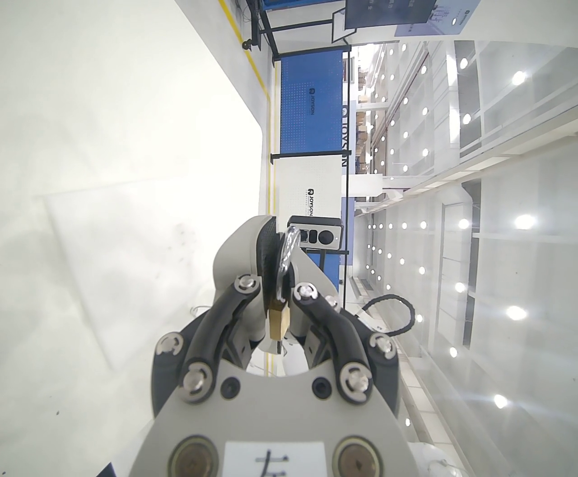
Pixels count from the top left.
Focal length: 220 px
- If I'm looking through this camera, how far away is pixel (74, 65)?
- 16.5 centimetres.
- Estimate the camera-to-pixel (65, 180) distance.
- 17.4 centimetres.
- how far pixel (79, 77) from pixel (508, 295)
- 546.3 centimetres.
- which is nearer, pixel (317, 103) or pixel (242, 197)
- Pixel (242, 197).
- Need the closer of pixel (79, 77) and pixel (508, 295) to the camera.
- Pixel (79, 77).
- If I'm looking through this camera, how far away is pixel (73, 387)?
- 18.9 centimetres.
